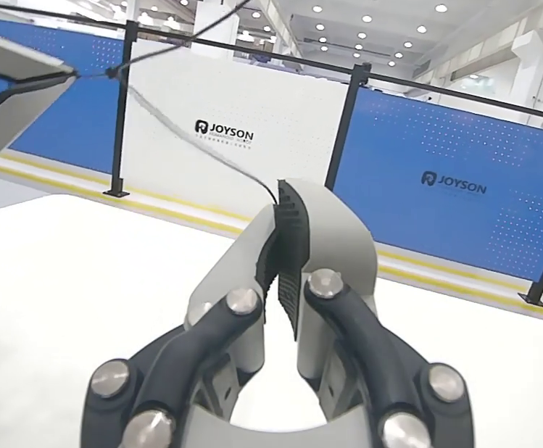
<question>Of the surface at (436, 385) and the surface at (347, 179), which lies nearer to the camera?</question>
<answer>the surface at (436, 385)</answer>
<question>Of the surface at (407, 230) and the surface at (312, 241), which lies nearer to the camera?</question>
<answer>the surface at (312, 241)</answer>
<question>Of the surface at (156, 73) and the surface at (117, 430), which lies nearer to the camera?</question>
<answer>the surface at (117, 430)</answer>
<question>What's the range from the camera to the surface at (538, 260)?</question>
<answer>6.9 feet</answer>
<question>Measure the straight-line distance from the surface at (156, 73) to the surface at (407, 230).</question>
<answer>6.3 feet</answer>
